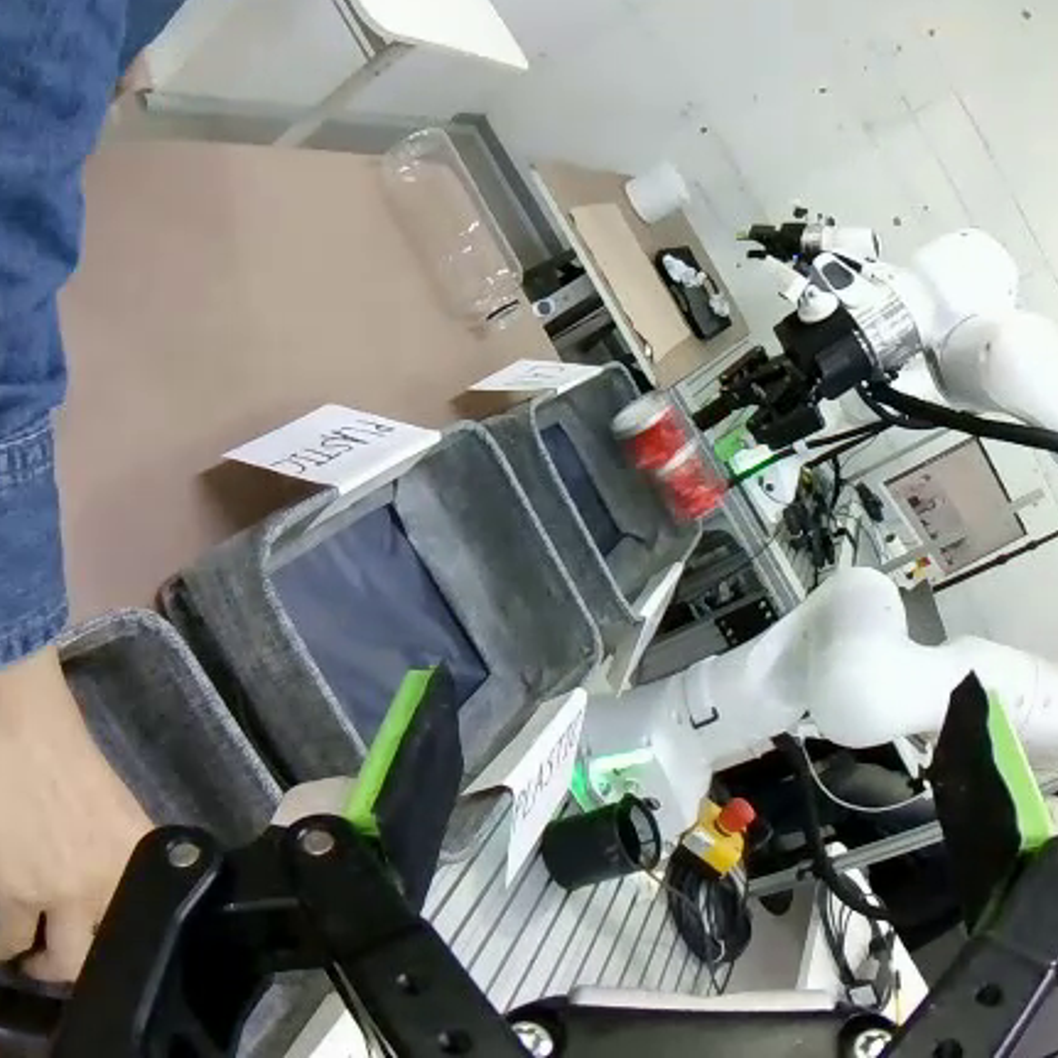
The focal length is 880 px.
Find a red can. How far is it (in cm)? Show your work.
Location: (681, 465)
Endpoints: (649, 475), (697, 437)
Apparent size = sqrt((697 - 649)^2 + (475 - 437)^2) = 61 px
True size ≈ 7.1 cm
Distance = focal length * true size / apparent size = 880 * 7.1 / 61 = 102.4 cm
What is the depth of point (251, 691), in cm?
46.5
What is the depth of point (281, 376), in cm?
68.9
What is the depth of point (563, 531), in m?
0.798
